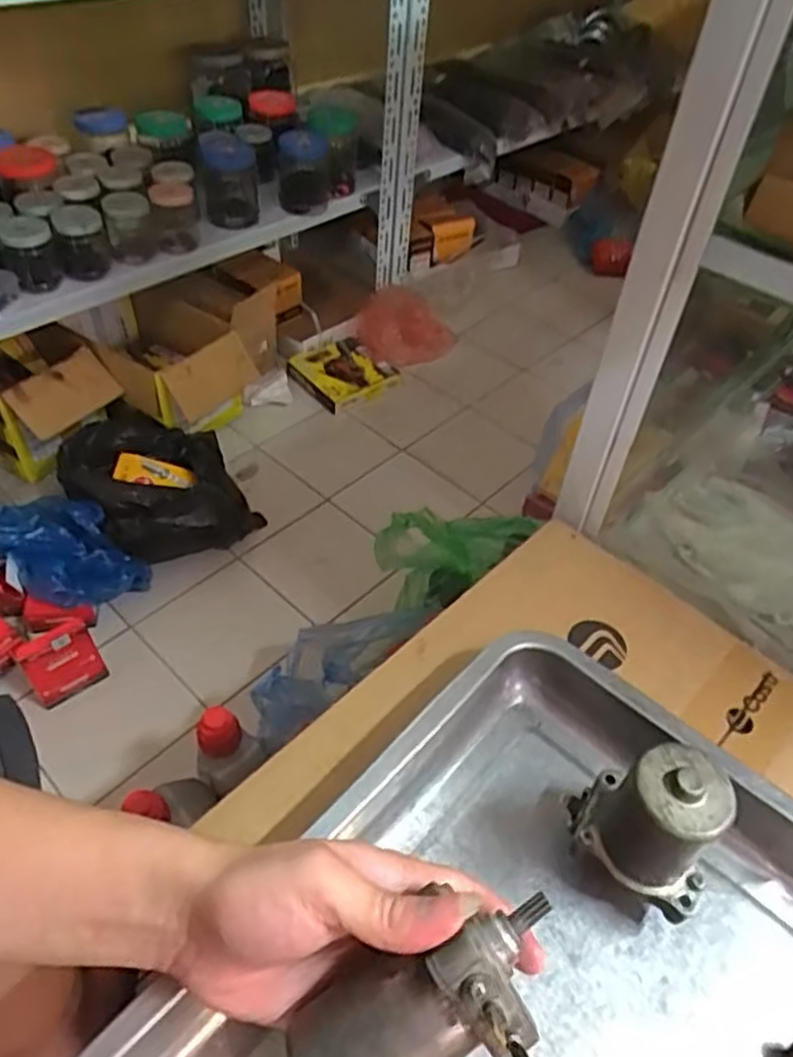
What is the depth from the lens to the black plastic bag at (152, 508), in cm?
117.0
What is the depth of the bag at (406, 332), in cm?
159.4
